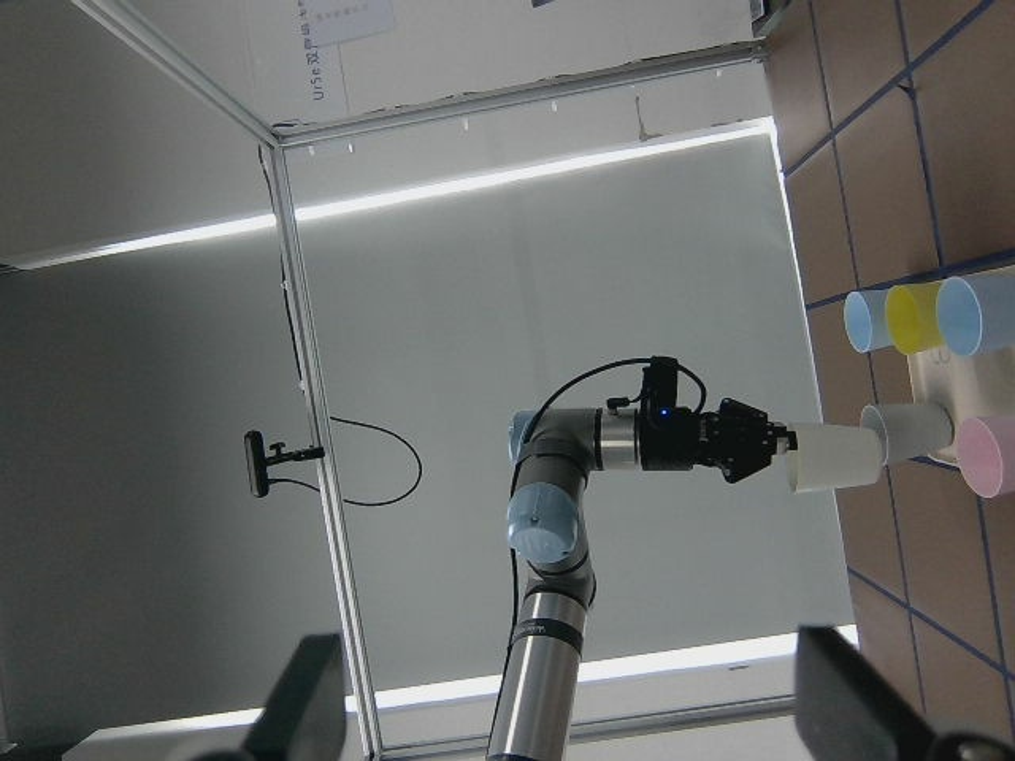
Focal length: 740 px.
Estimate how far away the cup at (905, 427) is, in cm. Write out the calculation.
Actual size ~ 6.5 cm
Edges: (905, 405), (907, 459)
Apparent size = sqrt((907 - 905)**2 + (459 - 405)**2) = 54 px
Distance from the camera = focal length * actual size / apparent size = 740 * 6.5 / 54 = 89.1 cm
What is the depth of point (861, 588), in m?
1.274
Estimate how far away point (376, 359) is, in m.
2.605
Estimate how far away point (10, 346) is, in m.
2.712
